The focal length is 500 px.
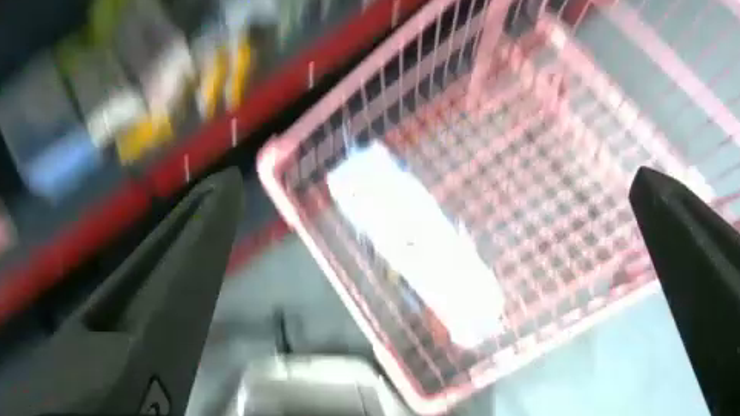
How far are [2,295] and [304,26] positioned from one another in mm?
675

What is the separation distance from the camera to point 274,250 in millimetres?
1281

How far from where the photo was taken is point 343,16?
2.685ft

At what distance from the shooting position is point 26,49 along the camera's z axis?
88.0cm

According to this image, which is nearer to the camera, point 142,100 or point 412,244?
point 412,244

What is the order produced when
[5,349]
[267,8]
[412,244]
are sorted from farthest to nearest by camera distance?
[5,349]
[267,8]
[412,244]

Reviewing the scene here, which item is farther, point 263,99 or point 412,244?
point 263,99

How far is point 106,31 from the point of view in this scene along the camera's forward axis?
88.3 cm

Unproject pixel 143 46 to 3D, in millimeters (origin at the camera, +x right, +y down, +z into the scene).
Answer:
(-377, -269, 855)

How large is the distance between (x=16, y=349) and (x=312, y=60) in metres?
1.080

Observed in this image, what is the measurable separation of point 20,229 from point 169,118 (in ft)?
1.064

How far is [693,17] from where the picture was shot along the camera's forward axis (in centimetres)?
117.3

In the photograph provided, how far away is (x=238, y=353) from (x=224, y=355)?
0.036 m

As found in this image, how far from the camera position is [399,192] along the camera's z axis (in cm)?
55.1

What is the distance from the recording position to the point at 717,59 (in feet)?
3.788

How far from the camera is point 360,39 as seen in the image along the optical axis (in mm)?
822

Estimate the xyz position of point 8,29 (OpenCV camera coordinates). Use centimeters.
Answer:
(-58.4, -28.9, 84.1)
